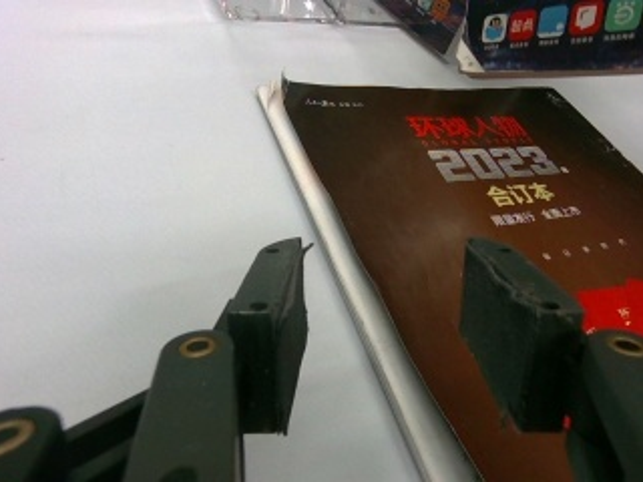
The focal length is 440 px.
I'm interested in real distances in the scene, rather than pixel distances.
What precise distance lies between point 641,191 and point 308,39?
222 millimetres

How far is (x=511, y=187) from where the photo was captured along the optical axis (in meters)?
0.21

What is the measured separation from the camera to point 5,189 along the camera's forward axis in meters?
0.16

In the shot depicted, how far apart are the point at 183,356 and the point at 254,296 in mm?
15

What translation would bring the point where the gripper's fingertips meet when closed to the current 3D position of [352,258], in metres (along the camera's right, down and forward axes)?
(-0.005, -0.001, 0.055)

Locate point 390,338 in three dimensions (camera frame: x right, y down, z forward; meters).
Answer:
(0.024, 0.033, 0.147)

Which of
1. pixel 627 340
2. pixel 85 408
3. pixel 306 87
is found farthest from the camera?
pixel 306 87

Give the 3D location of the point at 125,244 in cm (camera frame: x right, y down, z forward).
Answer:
(-6.7, 0.1, 15.5)

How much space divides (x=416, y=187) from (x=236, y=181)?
0.08 metres

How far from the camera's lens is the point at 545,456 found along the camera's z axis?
12.6cm

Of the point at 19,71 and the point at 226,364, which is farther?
the point at 19,71

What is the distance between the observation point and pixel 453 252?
0.18 m

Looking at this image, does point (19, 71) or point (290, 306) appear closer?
point (290, 306)

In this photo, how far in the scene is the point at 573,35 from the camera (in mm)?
237

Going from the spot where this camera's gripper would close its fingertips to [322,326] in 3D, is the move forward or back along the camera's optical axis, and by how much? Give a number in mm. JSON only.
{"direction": "forward", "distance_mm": 35}

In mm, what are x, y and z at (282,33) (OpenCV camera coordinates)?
(-25, -134, 281)

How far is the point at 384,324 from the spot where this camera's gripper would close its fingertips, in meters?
0.04

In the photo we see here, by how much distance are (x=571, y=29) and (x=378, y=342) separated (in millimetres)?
218

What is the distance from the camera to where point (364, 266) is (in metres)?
0.16

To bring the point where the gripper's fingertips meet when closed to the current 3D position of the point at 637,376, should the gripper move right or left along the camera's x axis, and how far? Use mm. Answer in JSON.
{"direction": "right", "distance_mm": 27}

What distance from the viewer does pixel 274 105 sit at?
0.715 ft

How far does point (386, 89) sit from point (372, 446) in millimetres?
196

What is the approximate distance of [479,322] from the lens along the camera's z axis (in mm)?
90

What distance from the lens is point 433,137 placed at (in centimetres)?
22.9

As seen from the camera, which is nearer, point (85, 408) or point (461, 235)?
point (85, 408)

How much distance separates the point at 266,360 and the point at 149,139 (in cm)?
14.9

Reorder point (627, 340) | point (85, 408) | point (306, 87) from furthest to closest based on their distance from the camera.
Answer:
point (306, 87), point (85, 408), point (627, 340)
